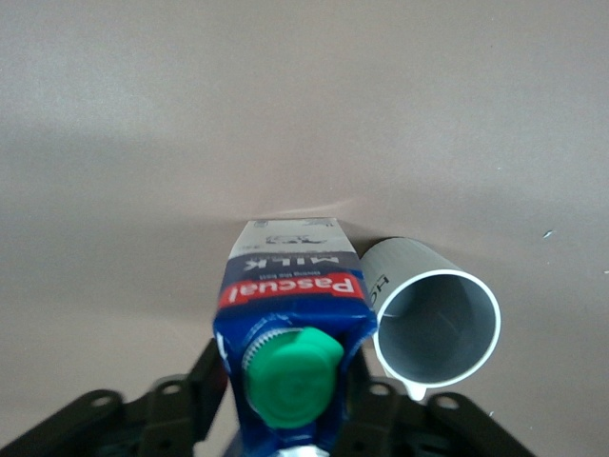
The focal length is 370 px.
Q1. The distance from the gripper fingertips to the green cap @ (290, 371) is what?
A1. 0.039 metres

